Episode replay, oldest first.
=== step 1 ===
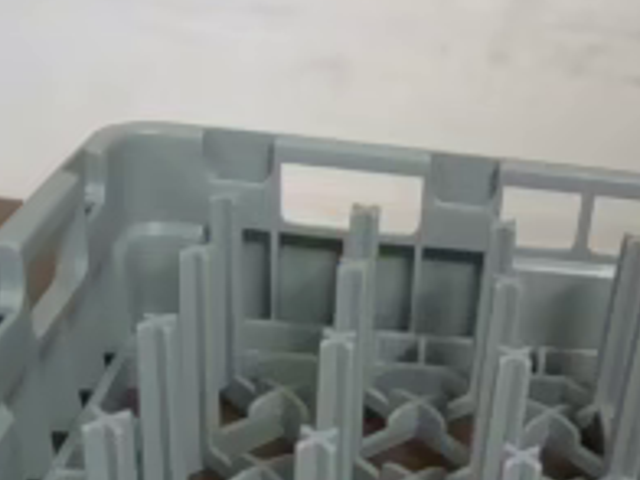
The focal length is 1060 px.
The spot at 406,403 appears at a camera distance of 16.8 inches.
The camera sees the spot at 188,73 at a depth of 24.4 inches.
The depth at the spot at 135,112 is 24.9 inches.
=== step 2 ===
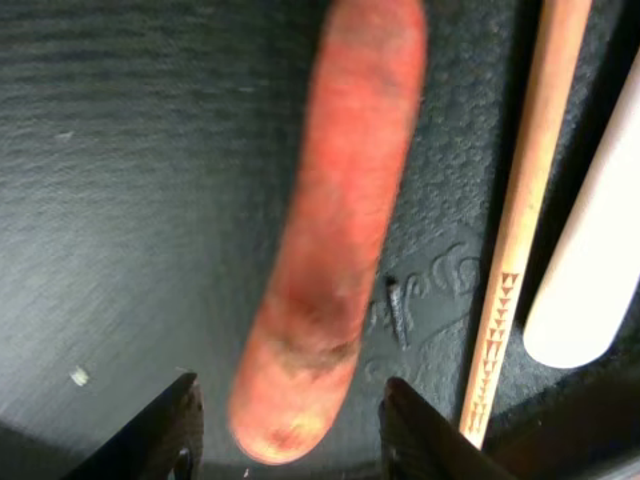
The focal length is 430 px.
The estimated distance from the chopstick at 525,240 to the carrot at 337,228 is 1.9 inches.
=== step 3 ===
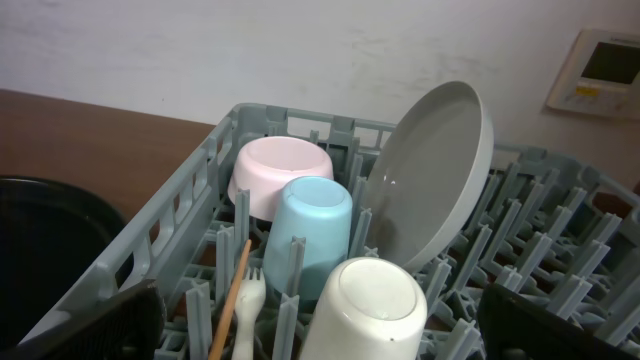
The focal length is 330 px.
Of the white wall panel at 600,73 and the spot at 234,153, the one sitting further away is the white wall panel at 600,73.
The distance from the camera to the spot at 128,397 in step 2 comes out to 6.1 inches.
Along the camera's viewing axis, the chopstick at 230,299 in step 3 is 9.5 inches out.
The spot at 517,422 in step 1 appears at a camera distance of 15.3 inches.
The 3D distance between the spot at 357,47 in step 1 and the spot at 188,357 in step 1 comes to 10.0 inches.
